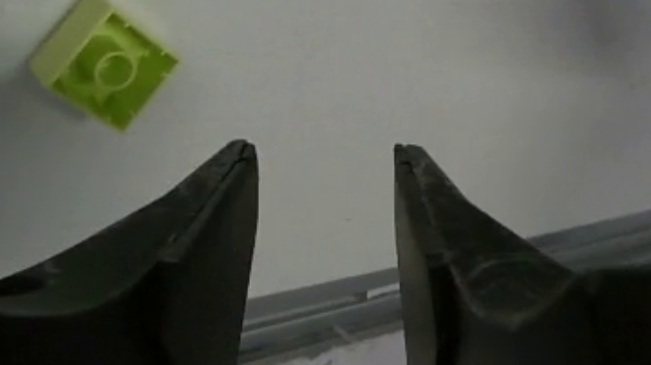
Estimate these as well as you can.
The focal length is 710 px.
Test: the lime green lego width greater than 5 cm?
no
